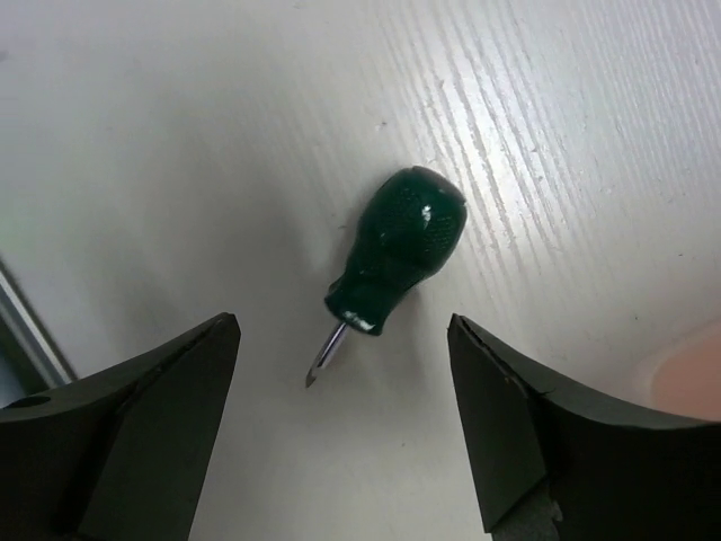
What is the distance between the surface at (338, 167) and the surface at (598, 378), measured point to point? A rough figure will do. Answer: approx. 14 cm
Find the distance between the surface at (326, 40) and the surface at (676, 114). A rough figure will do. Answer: approx. 13 cm
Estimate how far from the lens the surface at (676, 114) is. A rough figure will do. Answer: approx. 16 cm
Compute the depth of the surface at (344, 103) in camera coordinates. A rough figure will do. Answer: approx. 16 cm
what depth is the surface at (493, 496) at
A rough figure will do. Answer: approx. 10 cm
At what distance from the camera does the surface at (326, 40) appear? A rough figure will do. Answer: approx. 16 cm
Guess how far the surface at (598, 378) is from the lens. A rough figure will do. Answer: approx. 18 cm
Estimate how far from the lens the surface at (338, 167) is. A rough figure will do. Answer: approx. 17 cm
